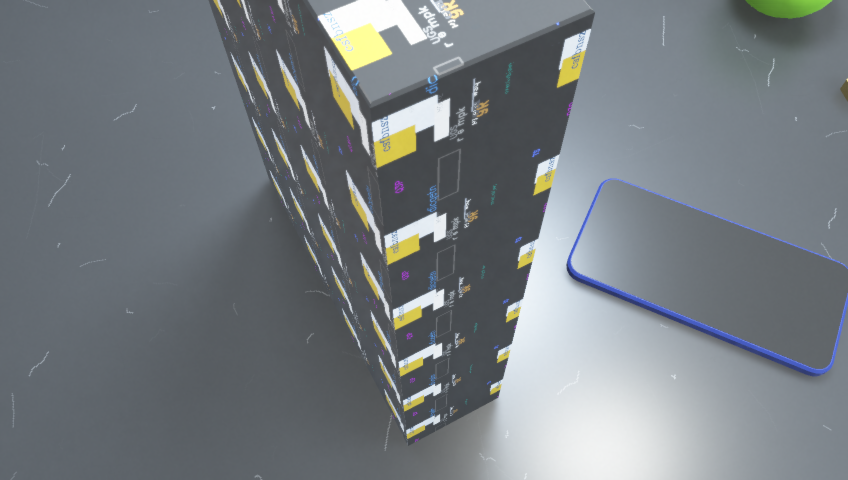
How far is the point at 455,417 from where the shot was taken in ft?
1.401

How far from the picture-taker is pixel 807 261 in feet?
1.539

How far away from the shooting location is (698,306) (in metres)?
0.456

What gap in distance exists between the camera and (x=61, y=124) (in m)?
0.532

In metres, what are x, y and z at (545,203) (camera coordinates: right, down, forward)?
(0.039, -0.012, 0.252)

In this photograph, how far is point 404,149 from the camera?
185mm

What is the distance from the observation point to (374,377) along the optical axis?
0.434 meters

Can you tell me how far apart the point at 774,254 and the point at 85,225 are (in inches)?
16.71

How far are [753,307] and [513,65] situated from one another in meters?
0.334

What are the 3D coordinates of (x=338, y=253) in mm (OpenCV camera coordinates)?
(-36, 6, 334)

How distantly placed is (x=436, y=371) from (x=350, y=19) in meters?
0.198

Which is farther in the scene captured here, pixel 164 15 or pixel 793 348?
pixel 164 15

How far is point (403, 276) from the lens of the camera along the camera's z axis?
24.4 centimetres

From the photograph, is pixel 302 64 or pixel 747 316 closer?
pixel 302 64

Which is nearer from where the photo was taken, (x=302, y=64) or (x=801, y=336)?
(x=302, y=64)

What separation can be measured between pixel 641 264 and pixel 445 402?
15.7cm

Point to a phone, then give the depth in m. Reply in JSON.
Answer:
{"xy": [713, 275], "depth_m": 0.465}

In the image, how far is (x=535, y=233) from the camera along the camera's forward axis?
10.57 inches
